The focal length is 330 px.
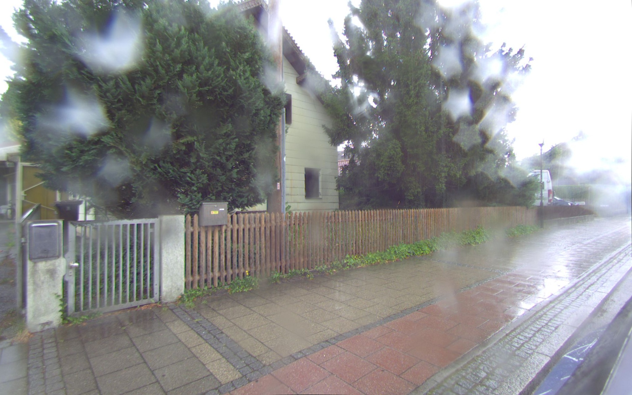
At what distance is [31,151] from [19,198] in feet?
23.0

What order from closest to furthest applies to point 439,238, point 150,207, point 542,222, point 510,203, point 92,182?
1. point 92,182
2. point 150,207
3. point 439,238
4. point 510,203
5. point 542,222

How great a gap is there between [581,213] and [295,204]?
17.9m

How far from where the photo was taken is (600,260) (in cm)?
701

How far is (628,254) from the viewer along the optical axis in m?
7.78

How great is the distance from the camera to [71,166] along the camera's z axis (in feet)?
13.4

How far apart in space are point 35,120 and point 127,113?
1277mm

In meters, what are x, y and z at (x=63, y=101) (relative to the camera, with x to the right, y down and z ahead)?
(-2.90, -1.04, 3.82)

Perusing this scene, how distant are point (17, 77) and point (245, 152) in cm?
297

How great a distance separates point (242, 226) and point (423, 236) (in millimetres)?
5241

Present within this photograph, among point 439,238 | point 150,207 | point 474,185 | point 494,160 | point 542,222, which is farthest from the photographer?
point 542,222

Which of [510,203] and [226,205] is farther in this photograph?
[510,203]

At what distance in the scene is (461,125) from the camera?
9.78 meters

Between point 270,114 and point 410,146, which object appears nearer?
point 270,114

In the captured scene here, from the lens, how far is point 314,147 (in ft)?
41.8

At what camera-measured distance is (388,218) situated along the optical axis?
7.28 metres

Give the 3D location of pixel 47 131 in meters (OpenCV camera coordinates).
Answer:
(-3.51, -0.79, 4.34)

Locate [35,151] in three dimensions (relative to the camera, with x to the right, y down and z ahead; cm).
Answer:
(-420, -62, 497)

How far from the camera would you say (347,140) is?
10.9 meters

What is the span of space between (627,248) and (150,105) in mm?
11870

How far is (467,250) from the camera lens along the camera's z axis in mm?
9290

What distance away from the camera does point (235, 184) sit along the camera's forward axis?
5831 mm
